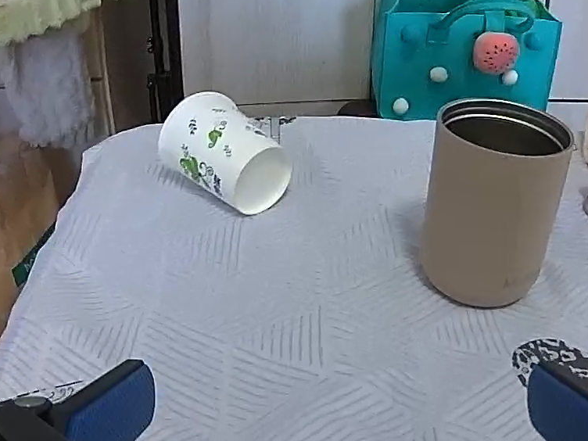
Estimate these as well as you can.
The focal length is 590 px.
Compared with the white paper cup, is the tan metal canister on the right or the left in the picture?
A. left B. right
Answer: B
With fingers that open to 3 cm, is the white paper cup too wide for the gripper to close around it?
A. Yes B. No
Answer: A
